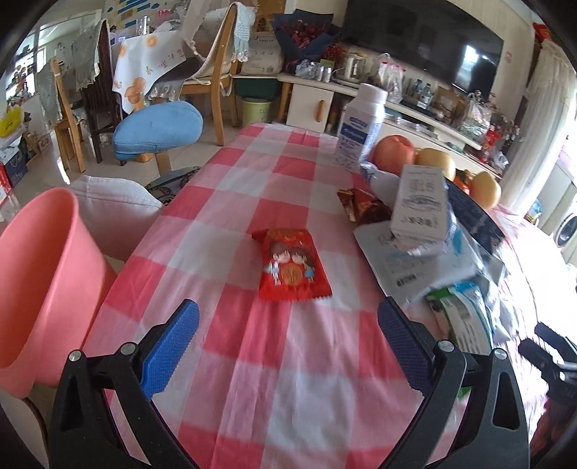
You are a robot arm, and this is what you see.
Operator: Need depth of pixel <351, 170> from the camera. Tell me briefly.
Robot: Pixel <351, 170> has a depth from the camera of 323 millimeters.
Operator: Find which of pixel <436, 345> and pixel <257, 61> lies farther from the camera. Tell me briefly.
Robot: Between pixel <436, 345> and pixel <257, 61>, the greater distance from the camera belongs to pixel <257, 61>.
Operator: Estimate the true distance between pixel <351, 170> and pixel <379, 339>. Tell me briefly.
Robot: The direct distance between pixel <351, 170> and pixel <379, 339> works out to 248 millimeters.
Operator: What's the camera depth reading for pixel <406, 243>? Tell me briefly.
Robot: The camera sees pixel <406, 243> at a depth of 174 millimeters.
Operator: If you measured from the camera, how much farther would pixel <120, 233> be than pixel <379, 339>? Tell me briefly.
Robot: Seen from the camera, pixel <120, 233> lies further off than pixel <379, 339> by about 60 millimeters.
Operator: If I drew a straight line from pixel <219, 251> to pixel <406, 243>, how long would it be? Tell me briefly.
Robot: As the crow flies, pixel <219, 251> to pixel <406, 243> is 171 millimeters.
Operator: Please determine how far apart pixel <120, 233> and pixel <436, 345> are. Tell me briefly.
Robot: The direct distance between pixel <120, 233> and pixel <436, 345> works out to 322 millimeters.
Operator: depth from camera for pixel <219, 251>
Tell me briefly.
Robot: In camera coordinates, pixel <219, 251> has a depth of 205 millimeters.
